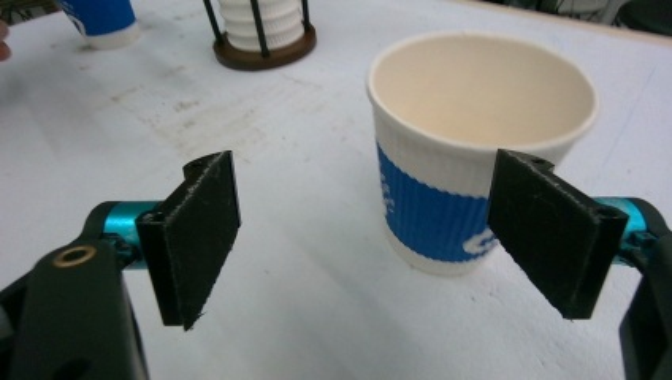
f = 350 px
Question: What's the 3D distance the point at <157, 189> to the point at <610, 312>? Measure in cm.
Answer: 25.8cm.

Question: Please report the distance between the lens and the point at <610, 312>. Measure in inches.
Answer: 6.0in.

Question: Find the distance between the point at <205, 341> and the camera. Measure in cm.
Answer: 15.6cm.

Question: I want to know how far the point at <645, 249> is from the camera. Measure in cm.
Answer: 7.1cm.

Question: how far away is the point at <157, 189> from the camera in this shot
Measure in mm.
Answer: 227mm.

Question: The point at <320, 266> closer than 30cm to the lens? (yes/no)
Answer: Yes.

